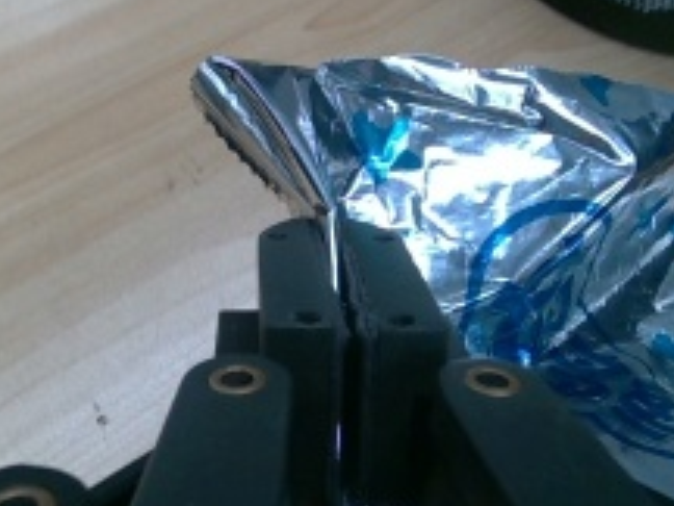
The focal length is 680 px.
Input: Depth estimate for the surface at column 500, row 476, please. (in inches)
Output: It's 2.4in away.
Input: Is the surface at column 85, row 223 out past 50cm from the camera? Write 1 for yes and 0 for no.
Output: 0
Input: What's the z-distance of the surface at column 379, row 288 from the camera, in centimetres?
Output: It's roughly 9.2cm from the lens.
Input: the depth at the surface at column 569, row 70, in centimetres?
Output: Around 27.9cm.
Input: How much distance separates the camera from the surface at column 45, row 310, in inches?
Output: Depth: 7.8in.
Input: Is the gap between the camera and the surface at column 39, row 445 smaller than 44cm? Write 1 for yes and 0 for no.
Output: 1
